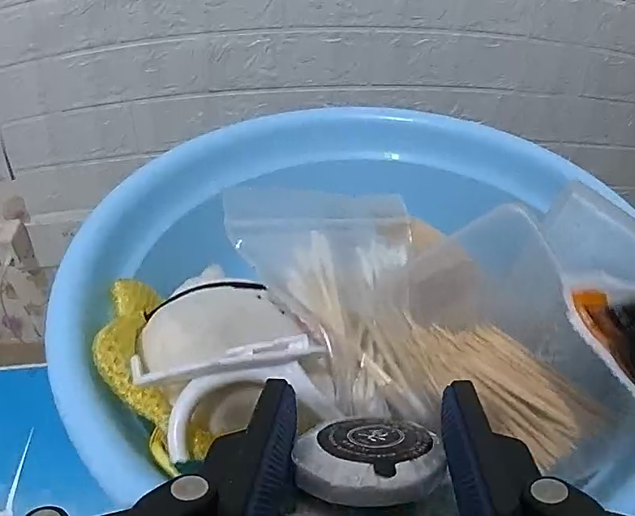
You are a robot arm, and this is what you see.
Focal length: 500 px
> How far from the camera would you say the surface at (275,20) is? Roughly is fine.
About 51 centimetres.
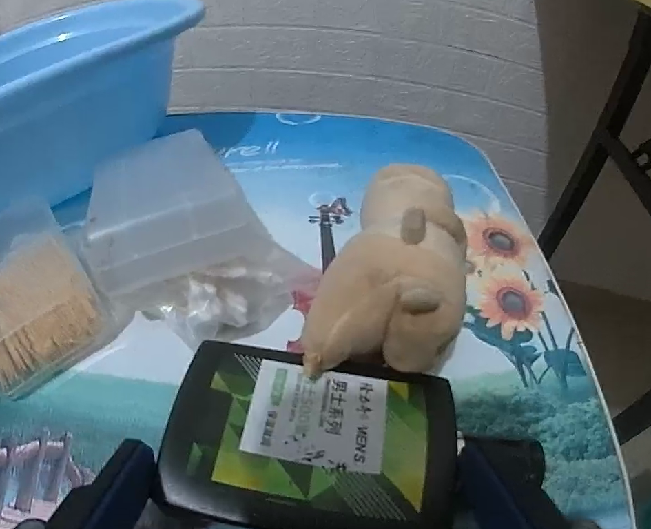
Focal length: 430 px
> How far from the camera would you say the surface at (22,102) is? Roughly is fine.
About 15 centimetres.
